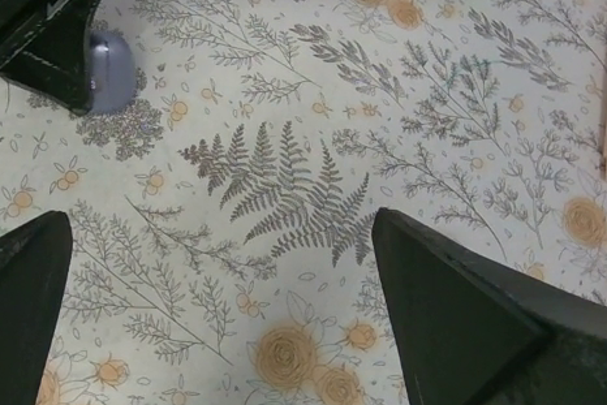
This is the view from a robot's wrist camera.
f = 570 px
sideways move needed to align with the case at (111, 87)?
A. right by 0.08m
B. left by 0.08m
B

From the fingertips, how far forward (along the gripper axis) is the case at (111, 87)?
A. 0.46m
B. 0.68m
C. 0.21m
D. 0.31m
C

